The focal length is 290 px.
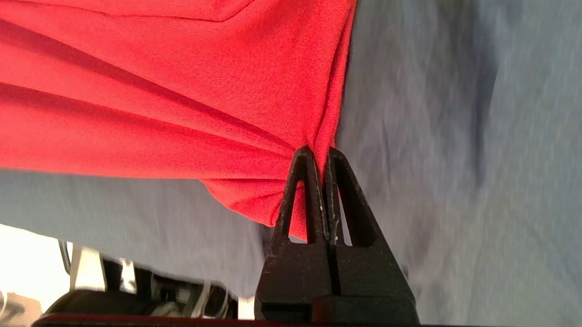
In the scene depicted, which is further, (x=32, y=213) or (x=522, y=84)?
(x=32, y=213)

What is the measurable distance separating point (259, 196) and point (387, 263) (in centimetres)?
8.2

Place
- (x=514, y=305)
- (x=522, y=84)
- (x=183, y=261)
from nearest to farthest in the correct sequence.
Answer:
(x=522, y=84) < (x=514, y=305) < (x=183, y=261)

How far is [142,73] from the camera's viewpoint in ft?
0.45

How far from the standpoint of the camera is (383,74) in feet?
0.44

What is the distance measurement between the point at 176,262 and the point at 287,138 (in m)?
0.14

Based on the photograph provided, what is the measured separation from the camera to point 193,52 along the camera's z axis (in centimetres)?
12.8

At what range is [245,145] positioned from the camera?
0.14 m

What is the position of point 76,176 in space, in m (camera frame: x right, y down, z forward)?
(-0.141, 0.008, 0.191)

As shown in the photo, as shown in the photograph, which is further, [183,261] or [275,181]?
[183,261]

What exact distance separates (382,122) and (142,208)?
157 mm

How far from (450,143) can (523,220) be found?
0.199ft

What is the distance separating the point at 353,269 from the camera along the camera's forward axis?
76 mm

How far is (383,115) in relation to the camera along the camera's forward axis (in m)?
0.14

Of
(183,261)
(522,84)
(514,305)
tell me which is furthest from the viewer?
(183,261)

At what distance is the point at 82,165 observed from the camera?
163mm

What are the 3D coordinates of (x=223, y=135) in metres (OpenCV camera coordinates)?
(-0.032, -0.014, 0.139)

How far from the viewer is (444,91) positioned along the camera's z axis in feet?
0.42

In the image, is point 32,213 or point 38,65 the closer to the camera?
point 38,65

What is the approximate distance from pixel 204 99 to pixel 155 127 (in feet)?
0.11

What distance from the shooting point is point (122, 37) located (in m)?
0.13

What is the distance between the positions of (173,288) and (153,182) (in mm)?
577

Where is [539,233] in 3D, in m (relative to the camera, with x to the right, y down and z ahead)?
(0.128, 0.036, 0.150)
